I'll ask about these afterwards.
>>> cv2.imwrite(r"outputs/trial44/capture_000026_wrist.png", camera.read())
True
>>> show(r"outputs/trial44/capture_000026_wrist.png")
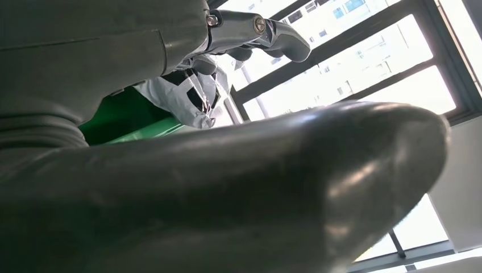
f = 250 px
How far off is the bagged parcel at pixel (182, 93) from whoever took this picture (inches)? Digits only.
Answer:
12.1
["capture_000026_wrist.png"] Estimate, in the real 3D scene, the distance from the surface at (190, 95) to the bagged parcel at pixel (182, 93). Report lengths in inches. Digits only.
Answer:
0.4
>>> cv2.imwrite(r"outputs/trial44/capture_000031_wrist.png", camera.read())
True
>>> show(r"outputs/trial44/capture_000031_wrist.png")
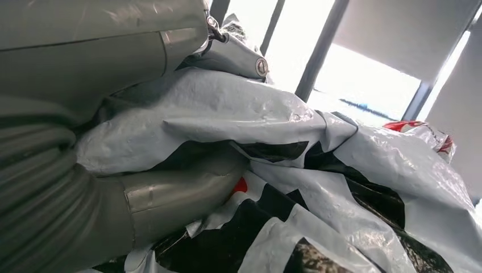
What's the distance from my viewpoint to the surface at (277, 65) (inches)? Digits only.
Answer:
86.5
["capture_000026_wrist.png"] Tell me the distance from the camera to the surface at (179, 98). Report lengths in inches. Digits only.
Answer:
12.1
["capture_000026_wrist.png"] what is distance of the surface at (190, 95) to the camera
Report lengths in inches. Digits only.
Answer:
12.2
